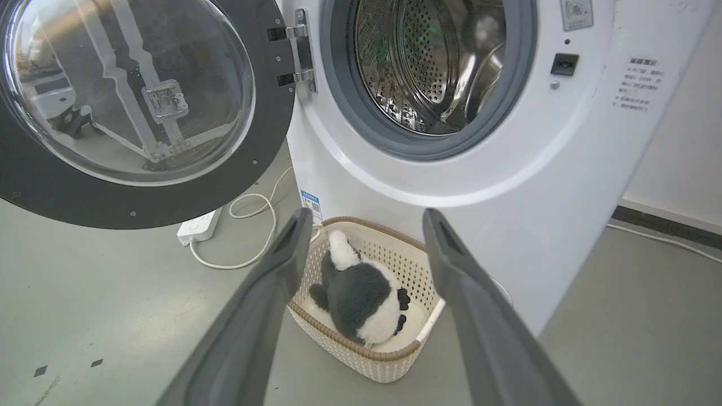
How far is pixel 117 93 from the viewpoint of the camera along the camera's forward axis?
1.162 feet

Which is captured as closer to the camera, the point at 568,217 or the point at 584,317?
the point at 568,217

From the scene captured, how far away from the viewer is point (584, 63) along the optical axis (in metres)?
0.28

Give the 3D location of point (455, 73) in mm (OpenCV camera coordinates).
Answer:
(246, -324, 704)

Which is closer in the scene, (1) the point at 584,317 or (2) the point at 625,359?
(2) the point at 625,359

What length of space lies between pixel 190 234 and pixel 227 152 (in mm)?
450

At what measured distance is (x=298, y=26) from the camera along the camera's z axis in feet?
1.57

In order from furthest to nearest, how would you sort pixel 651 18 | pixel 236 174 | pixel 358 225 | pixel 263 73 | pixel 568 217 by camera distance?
pixel 358 225, pixel 236 174, pixel 263 73, pixel 568 217, pixel 651 18

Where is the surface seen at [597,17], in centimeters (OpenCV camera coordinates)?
(22.9, -17.6, 25.3)

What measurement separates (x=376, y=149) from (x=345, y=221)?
0.18m

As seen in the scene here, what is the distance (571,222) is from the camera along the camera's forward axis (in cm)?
34.3

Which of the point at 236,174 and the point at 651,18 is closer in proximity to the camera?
the point at 651,18

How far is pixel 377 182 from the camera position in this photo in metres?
0.55

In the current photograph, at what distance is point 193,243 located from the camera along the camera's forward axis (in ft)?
2.65

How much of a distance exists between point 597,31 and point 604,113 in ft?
0.26

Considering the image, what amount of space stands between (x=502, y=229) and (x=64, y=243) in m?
1.26

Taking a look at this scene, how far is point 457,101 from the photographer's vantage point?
735 mm

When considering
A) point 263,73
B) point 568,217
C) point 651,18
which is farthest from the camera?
point 263,73

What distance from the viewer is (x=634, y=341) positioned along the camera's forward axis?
497 mm

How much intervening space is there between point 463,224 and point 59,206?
1.921 ft

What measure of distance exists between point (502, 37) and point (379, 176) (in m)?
0.42

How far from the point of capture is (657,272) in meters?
0.61

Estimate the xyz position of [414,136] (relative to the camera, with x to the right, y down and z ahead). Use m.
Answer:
(0.093, -0.108, 0.471)
